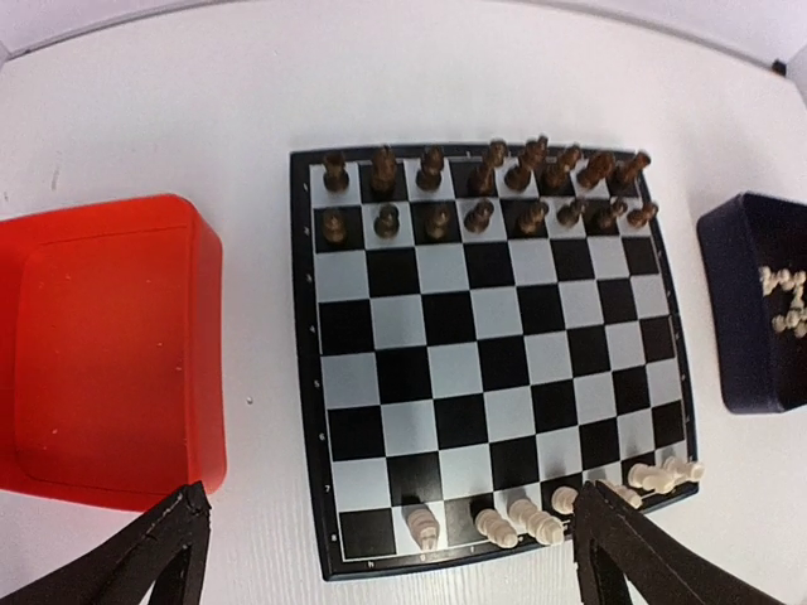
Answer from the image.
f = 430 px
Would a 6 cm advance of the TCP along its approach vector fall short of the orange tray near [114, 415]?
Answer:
yes
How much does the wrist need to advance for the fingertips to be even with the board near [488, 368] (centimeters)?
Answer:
approximately 15.3 cm
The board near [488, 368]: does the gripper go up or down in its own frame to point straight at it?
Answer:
down
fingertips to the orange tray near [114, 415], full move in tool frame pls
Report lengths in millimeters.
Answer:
191 mm to the left; 92 mm down; 124 mm forward
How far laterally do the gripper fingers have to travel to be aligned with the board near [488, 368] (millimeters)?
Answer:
59 mm to the right
